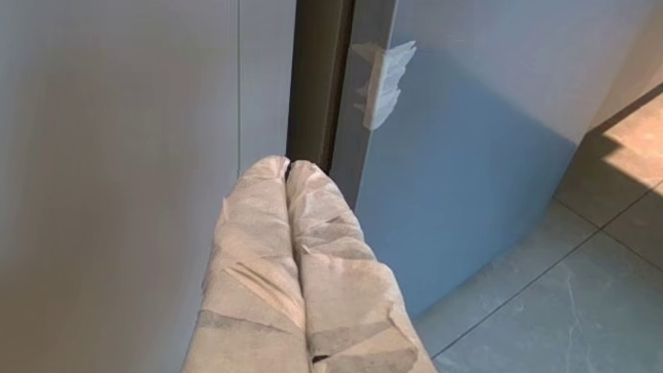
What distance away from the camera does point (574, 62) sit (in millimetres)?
916

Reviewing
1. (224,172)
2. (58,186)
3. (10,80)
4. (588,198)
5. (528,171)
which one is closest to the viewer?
(10,80)

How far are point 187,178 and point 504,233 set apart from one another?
734 millimetres

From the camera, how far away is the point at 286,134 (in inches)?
29.50

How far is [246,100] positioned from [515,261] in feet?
2.833

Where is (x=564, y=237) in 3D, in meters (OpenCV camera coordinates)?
(0.466, 0.105, 1.379)

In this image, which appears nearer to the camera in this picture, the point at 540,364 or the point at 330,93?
the point at 330,93

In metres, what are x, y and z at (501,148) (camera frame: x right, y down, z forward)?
(0.226, -0.052, 0.919)

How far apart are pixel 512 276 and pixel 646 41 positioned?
52.2cm

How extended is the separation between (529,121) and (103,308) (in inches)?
24.82

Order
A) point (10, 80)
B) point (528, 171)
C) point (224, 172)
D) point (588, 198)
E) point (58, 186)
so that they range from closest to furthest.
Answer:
point (10, 80) < point (58, 186) < point (224, 172) < point (528, 171) < point (588, 198)

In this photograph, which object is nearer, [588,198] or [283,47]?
[283,47]

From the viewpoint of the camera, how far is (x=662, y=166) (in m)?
1.569

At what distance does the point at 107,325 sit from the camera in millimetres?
671

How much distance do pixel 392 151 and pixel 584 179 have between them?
37.54 inches

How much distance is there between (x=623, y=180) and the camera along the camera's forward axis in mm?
1519

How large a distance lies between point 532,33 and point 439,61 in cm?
17.0

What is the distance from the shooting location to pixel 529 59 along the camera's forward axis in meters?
0.804

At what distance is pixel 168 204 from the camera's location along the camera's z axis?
2.033 feet

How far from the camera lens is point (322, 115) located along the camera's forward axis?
2.239 feet

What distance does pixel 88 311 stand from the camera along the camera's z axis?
2.075ft

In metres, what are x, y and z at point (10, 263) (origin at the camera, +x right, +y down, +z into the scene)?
(-0.286, 0.068, 0.519)

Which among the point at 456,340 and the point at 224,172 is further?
the point at 456,340
